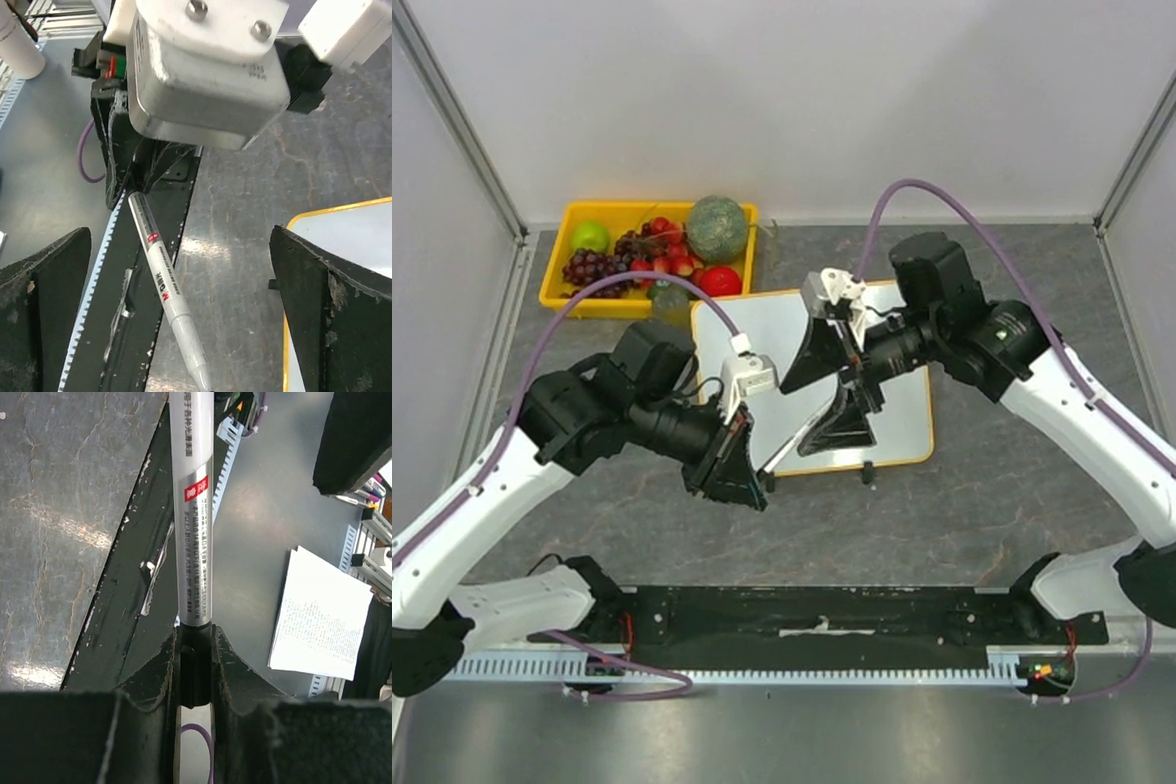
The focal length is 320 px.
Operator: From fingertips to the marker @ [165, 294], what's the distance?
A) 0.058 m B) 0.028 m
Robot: B) 0.028 m
